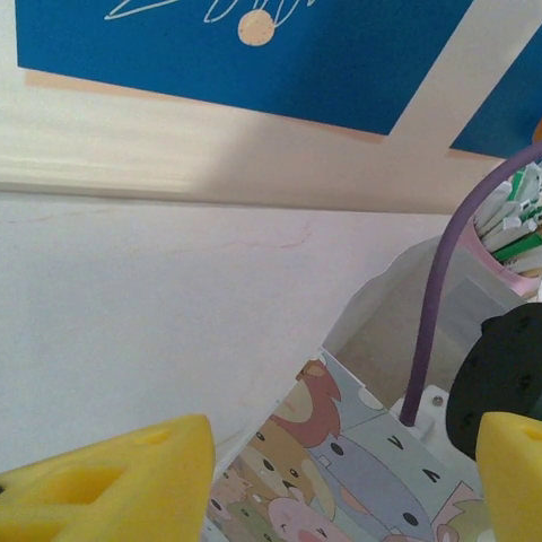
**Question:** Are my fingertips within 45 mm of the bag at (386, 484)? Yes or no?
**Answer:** no

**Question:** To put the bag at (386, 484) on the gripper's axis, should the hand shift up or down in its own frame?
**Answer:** down

